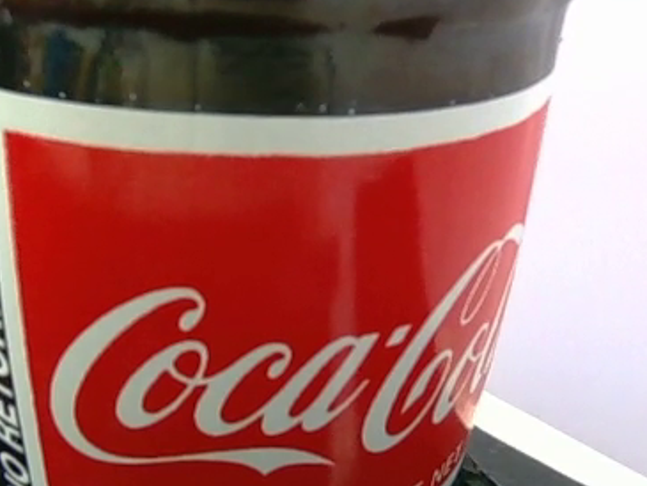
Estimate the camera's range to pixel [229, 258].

4.9 centimetres

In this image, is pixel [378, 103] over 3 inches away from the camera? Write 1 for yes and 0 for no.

0

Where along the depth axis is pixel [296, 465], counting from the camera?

6.0 centimetres

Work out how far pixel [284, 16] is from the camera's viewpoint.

4.5 centimetres

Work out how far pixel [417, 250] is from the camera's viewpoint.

5.4 centimetres

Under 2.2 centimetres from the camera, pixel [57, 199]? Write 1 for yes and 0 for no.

0

